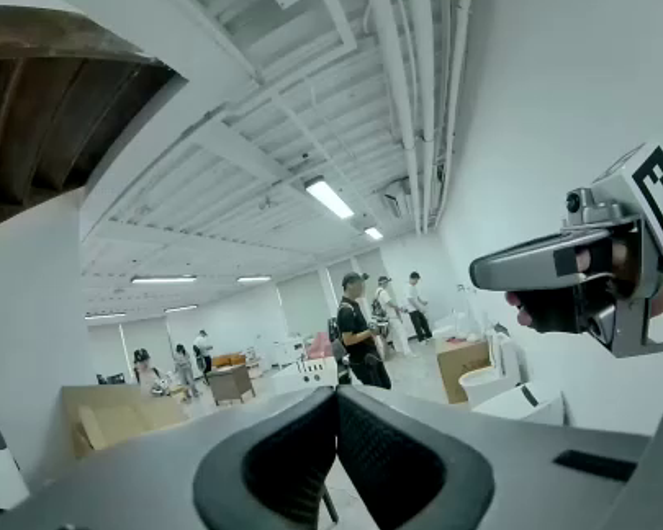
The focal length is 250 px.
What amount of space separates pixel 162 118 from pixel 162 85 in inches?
7.41

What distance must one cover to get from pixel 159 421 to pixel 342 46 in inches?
78.44

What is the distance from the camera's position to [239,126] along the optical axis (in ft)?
5.198

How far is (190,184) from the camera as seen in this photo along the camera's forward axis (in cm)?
199.7

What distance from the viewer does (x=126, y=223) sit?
214.9 cm

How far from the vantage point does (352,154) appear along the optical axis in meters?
2.369

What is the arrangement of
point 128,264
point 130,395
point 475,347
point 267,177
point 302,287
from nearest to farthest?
point 130,395 → point 267,177 → point 475,347 → point 128,264 → point 302,287

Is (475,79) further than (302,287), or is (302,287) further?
(302,287)

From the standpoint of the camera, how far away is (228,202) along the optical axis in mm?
2546

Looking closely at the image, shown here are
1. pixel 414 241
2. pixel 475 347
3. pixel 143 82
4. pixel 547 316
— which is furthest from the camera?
pixel 414 241

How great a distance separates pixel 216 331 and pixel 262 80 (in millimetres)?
5376

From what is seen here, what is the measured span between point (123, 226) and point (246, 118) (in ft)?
5.877

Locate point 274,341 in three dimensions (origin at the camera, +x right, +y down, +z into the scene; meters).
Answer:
(-1.276, 1.701, 5.257)

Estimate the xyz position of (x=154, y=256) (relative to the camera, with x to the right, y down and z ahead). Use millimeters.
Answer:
(-2536, -141, 3084)

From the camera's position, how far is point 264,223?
3.406 m

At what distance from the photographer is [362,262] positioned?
5215 mm

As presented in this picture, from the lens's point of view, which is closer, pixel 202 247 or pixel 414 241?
pixel 202 247

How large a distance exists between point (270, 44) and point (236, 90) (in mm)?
337

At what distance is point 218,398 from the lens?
443.3 centimetres

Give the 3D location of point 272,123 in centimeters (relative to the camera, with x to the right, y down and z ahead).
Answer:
(-43.6, -106.4, 167.6)

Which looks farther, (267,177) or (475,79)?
(267,177)

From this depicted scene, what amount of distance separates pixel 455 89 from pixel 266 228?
299.9 centimetres

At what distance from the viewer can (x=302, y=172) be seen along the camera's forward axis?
2069mm
